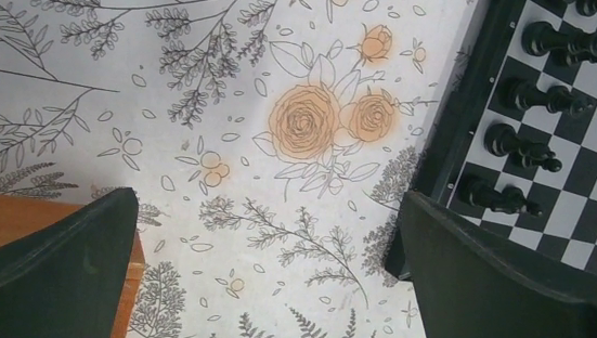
<question>From this vantage point, how far off is the board seen at column 474, row 61 (cm)? Just the number.</question>
<answer>26.3</answer>
<question>Work out how far the point at column 406, row 309 is from the camera's viewpoint. Use cm. Just the number.</question>
<answer>31.2</answer>
<question>If I'm looking through this camera, how far away is the point at column 100, row 332 (cm)? Just the number.</question>
<answer>11.9</answer>
